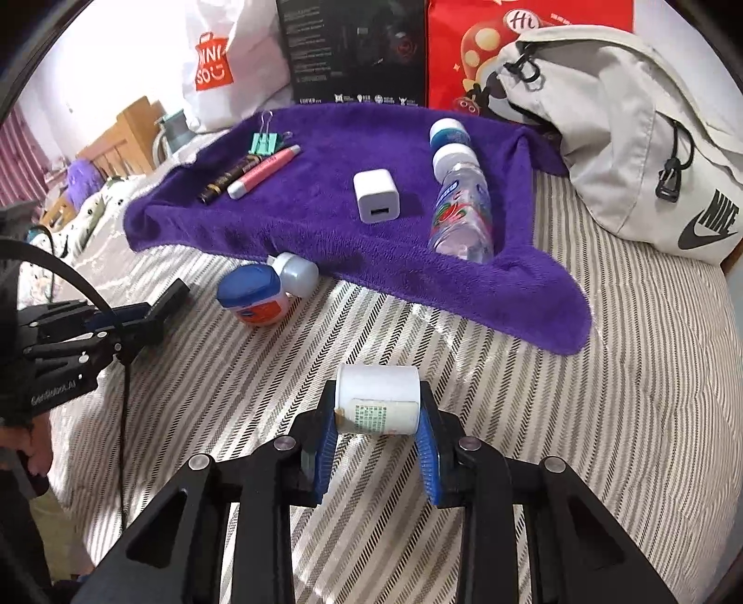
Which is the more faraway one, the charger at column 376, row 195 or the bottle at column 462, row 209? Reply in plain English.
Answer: Seen from the camera, of the charger at column 376, row 195 and the bottle at column 462, row 209 the further one is the charger.
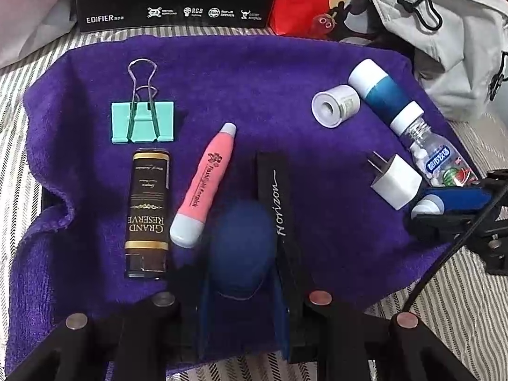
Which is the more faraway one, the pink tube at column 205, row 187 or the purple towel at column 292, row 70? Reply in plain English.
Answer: Seen from the camera, of the pink tube at column 205, row 187 and the purple towel at column 292, row 70 the further one is the purple towel.
